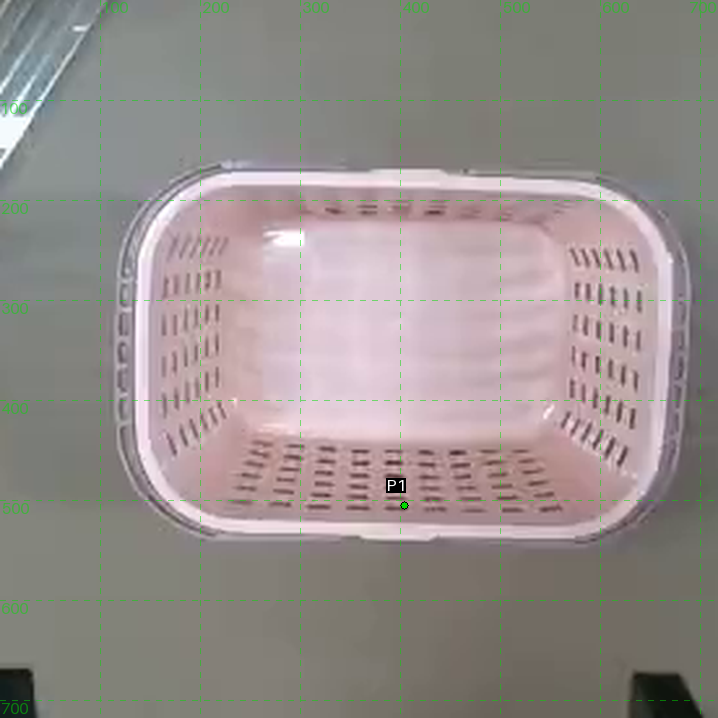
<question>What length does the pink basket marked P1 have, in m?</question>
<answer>From one end to the other, the pink basket marked P1 is roughly 0.30m.</answer>
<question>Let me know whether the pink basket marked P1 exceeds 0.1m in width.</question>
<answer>yes</answer>
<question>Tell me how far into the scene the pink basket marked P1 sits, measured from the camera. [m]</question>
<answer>The pink basket marked P1 lies at roughly 0.58m from the camera.</answer>
